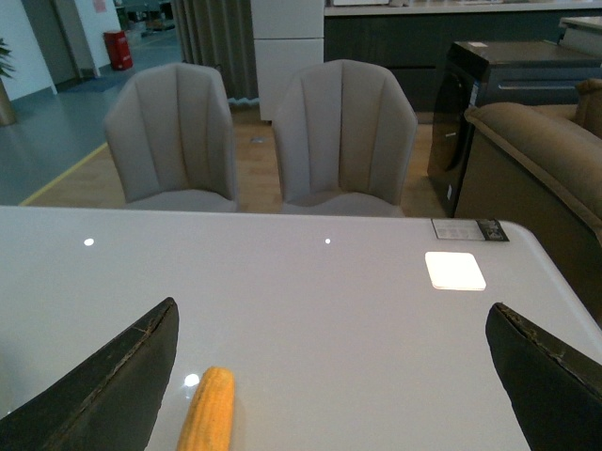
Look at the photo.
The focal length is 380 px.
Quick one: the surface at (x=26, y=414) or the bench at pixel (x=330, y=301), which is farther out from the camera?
bench at pixel (x=330, y=301)
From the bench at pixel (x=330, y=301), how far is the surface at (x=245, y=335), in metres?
0.146
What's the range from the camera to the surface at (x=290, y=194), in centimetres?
130.3
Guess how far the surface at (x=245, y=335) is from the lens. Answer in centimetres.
53.6
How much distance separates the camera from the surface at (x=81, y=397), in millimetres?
65
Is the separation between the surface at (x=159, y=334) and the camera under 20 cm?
Yes.
